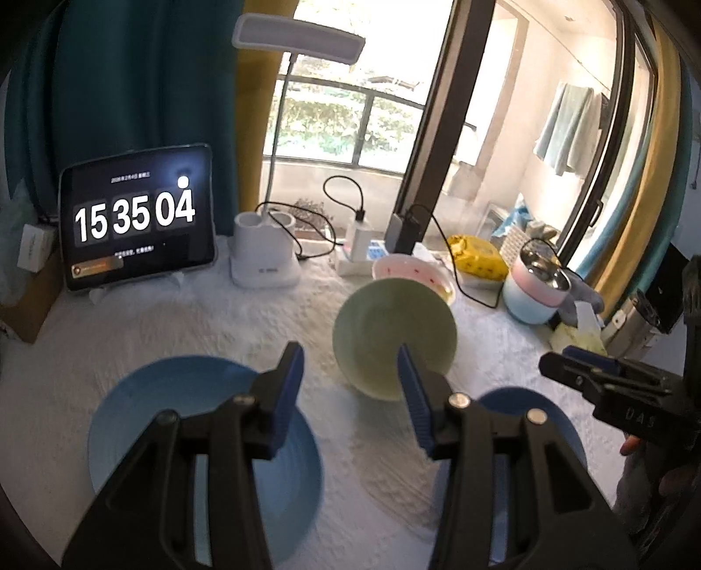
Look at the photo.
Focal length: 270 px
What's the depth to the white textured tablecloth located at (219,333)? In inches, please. 11.0 in.
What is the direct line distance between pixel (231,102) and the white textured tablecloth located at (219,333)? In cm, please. My estimate is 29.0 cm.
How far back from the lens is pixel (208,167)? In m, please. 0.316 m.
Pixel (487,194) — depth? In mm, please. Estimated at 2124 mm.
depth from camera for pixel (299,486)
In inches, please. It's about 6.8 in away.
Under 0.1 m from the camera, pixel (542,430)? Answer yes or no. yes
